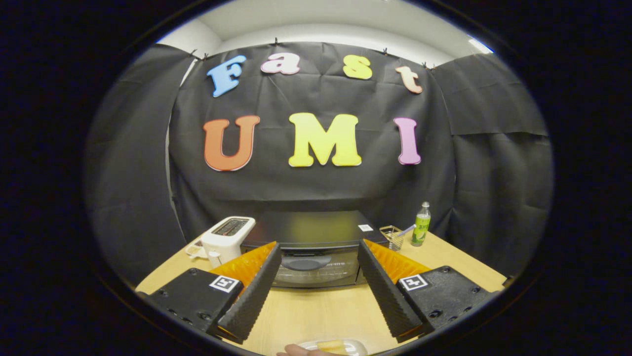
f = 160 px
checking depth order, the white slot toaster seen at (226, 240) or the small white dish seen at (197, 249) nearer the camera?
Answer: white slot toaster
checking depth order, the spot at pixel (352, 94) or the spot at pixel (375, 262) nearer the camera?
Answer: spot at pixel (375, 262)
Camera distance of the spot at pixel (433, 106) in meters? Digits only.
Answer: 0.813
